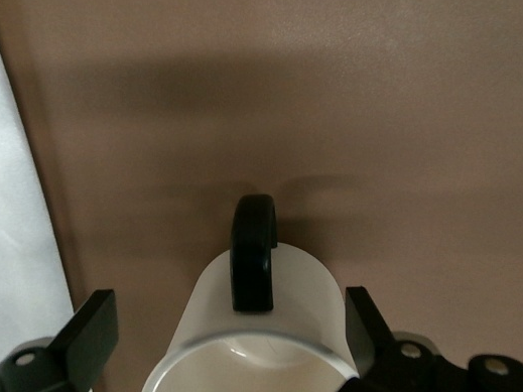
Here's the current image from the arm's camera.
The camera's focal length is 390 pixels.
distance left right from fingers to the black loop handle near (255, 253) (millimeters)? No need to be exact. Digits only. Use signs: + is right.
10

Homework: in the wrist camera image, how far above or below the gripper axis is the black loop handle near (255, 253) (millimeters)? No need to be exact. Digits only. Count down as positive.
-22

